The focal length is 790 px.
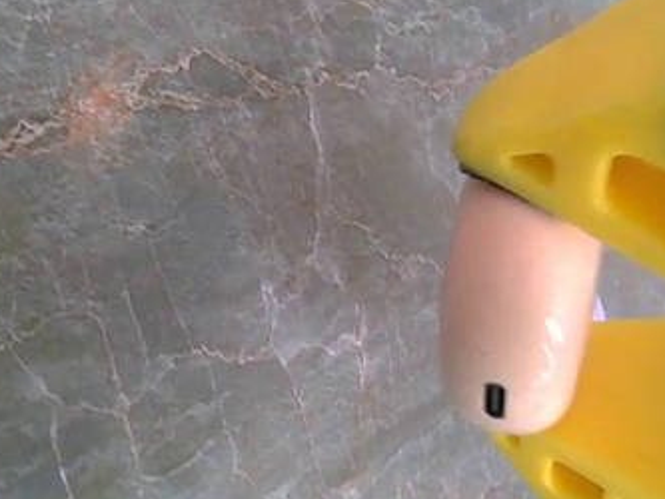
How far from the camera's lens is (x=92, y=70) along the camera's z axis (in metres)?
0.132

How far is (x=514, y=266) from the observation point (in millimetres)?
107

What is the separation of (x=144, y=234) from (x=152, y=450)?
38 millimetres

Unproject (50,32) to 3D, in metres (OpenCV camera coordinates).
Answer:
(-0.046, -0.035, 0.126)

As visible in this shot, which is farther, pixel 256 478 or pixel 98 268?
pixel 256 478

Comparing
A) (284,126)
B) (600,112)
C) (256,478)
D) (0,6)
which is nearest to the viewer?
(600,112)

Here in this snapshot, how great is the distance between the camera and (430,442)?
21.0 cm

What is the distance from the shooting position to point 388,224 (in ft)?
0.672

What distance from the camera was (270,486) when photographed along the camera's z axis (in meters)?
0.156

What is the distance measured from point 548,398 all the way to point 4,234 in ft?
0.274

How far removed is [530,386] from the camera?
4.43 inches

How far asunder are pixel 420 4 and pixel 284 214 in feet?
0.307

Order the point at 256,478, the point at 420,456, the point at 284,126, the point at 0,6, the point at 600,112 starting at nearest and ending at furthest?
the point at 600,112, the point at 0,6, the point at 256,478, the point at 284,126, the point at 420,456

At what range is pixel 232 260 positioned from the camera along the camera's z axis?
0.155 m

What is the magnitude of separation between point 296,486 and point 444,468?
0.065 meters

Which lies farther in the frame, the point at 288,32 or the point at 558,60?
the point at 288,32

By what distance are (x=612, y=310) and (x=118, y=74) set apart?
0.263m

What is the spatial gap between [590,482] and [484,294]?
0.055 meters

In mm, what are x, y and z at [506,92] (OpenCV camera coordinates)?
(23, -21, 110)

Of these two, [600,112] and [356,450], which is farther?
[356,450]

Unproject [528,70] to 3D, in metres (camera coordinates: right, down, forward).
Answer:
(0.026, -0.024, 0.111)

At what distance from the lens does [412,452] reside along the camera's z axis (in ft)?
0.663

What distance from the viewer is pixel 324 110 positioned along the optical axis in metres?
0.187
